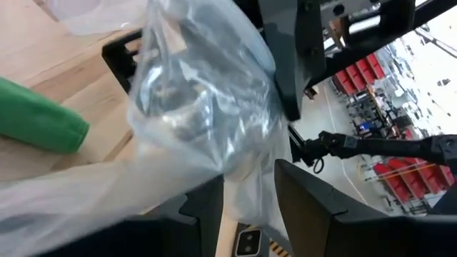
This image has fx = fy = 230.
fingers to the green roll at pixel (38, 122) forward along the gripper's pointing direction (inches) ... 4.1
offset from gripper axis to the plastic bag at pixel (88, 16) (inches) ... left 9.1 / up 3.9
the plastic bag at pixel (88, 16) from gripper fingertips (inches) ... 15.3
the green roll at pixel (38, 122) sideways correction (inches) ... left 7.3
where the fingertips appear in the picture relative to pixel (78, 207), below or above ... above
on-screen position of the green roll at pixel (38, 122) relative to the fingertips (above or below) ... above
